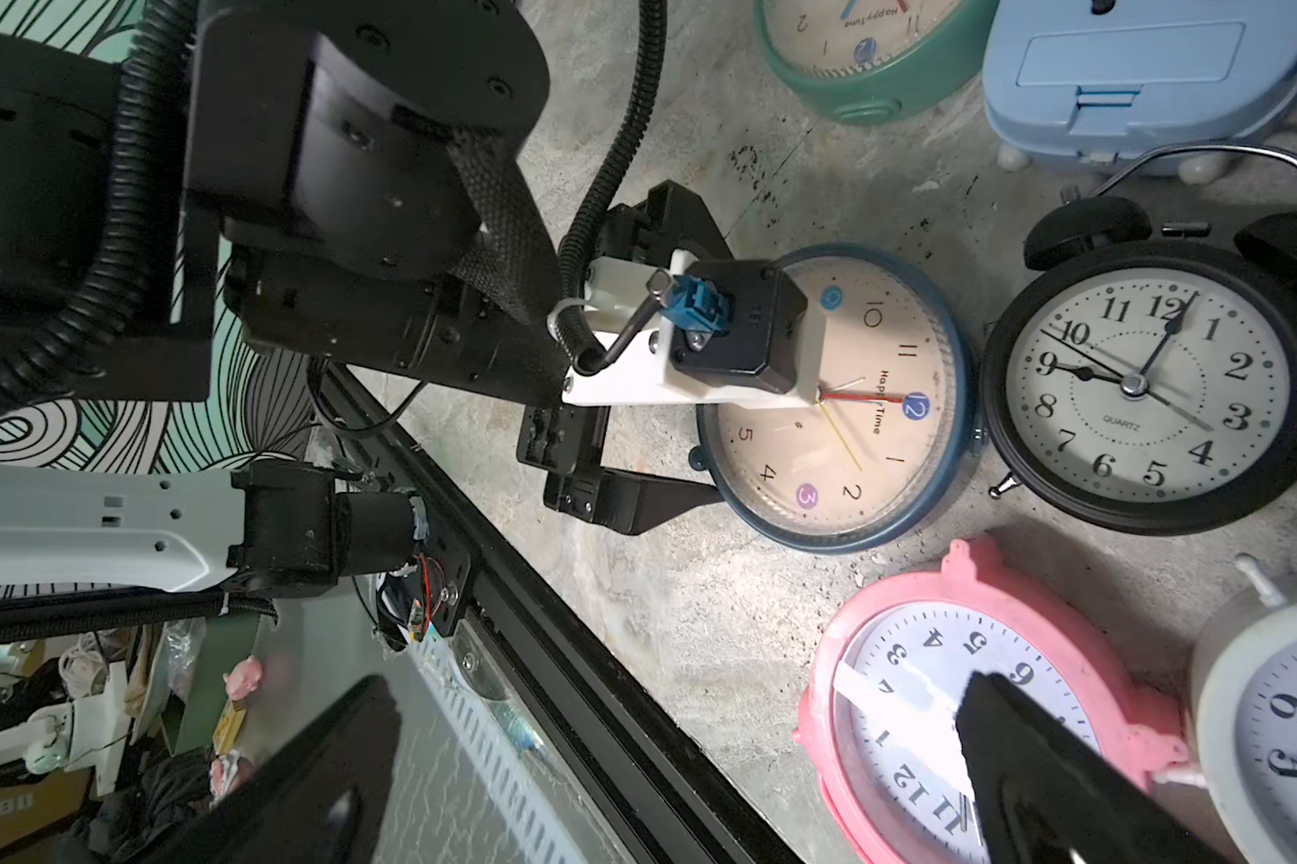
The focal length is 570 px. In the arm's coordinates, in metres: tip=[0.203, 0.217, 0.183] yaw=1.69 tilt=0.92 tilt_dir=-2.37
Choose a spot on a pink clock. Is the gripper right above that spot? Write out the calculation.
Pink clock: at (922, 677)
Where the gripper would land: (922, 610)
Error right in the picture: about -0.003 m
Error up in the picture: about -0.022 m
Picture right, in the arm's axes = (cos(yaw), sin(yaw)) = (cos(1.69), sin(1.69)) = (-0.119, 0.993)
Picture up, in the arm's axes = (-sin(yaw), cos(yaw)) = (-0.993, -0.119)
Move = error right * picture right + error up * picture up = -0.003 * (-0.119, 0.993) + (-0.022) * (-0.993, -0.119) = (0.022, 0.000) m
Target = tip + move = (0.203, 0.217) + (0.022, 0.000) = (0.225, 0.217) m
Length of the move = sqrt(0.022^2 + 0.000^2) = 0.022 m
Lined up (within 0.02 m)? 0.022 >= 0.02, so no
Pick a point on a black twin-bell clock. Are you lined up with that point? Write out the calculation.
Black twin-bell clock: at (1151, 390)
Where the gripper would land: (922, 610)
Error right in the picture: about 0.072 m
Error up in the picture: about 0.065 m
Picture right, in the arm's axes = (cos(yaw), sin(yaw)) = (cos(1.69), sin(1.69)) = (-0.119, 0.993)
Picture up, in the arm's axes = (-sin(yaw), cos(yaw)) = (-0.993, -0.119)
Move = error right * picture right + error up * picture up = 0.072 * (-0.119, 0.993) + 0.065 * (-0.993, -0.119) = (-0.073, 0.064) m
Target = tip + move = (0.203, 0.217) + (-0.073, 0.064) = (0.130, 0.281) m
Length of the move = sqrt((-0.073)^2 + 0.064^2) = 0.097 m
Lined up (within 0.02 m)? 0.097 >= 0.02, so no
